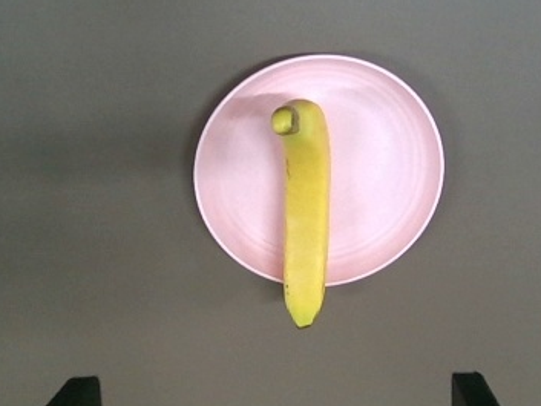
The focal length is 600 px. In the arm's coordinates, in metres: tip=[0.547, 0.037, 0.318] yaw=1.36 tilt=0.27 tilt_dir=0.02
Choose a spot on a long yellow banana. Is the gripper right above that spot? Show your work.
Long yellow banana: pixel (298, 120)
Where the gripper would land: (270, 97)
Error right in the picture ≈ 0.018 m
Error up in the picture ≈ 0.002 m
Picture right, in the arm's axes = (cos(yaw), sin(yaw)) = (cos(1.36), sin(1.36)) = (0.209, 0.978)
Picture up, in the arm's axes = (-sin(yaw), cos(yaw)) = (-0.978, 0.209)
Move = error right * picture right + error up * picture up = 0.018 * (0.209, 0.978) + 0.002 * (-0.978, 0.209) = (0.002, 0.018) m
Target = tip + move = (0.547, 0.037) + (0.002, 0.018) = (0.549, 0.055) m
Length of the move = sqrt(0.002^2 + 0.018^2) = 0.018 m
Lined up (within 0.02 m)? 0.018 < 0.02, so yes
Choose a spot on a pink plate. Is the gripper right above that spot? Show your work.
Pink plate: pixel (385, 146)
Where the gripper would land: (270, 97)
Error right in the picture ≈ 0.090 m
Error up in the picture ≈ -0.045 m
Picture right, in the arm's axes = (cos(yaw), sin(yaw)) = (cos(1.36), sin(1.36)) = (0.209, 0.978)
Picture up, in the arm's axes = (-sin(yaw), cos(yaw)) = (-0.978, 0.209)
Move = error right * picture right + error up * picture up = 0.090 * (0.209, 0.978) + (-0.045) * (-0.978, 0.209) = (0.063, 0.079) m
Target = tip + move = (0.547, 0.037) + (0.063, 0.079) = (0.610, 0.116) m
Length of the move = sqrt(0.063^2 + 0.079^2) = 0.101 m
Lined up (within 0.02 m)? 0.101 >= 0.02, so no
